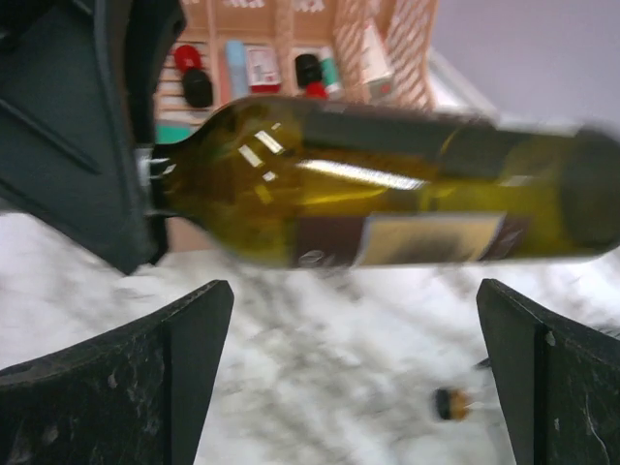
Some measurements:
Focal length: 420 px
how far the bottle at (321, 183) from gripper fingers
Give it in cm.
4.2
How far must the jaws travel forward to reach the level of the marble? Give it in cm.
11.6
How far do I need to slide sideways to line up with the marble? Give it in cm.
left 1.4
